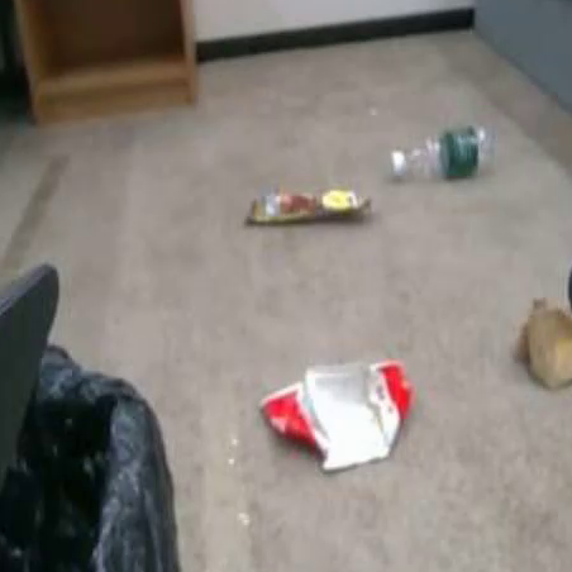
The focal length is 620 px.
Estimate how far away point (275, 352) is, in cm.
77.9
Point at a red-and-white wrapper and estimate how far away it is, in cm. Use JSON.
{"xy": [341, 411], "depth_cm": 65.2}
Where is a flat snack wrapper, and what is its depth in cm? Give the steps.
Location: (310, 206)
Opposite edges: (250, 211), (370, 202)
Size in pixels = √((370 − 250)² + (211 − 202)²) = 120 px
Real size ≈ 20.0 cm
Depth = focal length × real size / size in pixels = 620 × 20.0 / 120 = 103.3 cm
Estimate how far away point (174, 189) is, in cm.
118.0
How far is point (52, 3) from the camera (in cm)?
167.8
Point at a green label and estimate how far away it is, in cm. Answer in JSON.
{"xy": [451, 156], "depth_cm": 108.8}
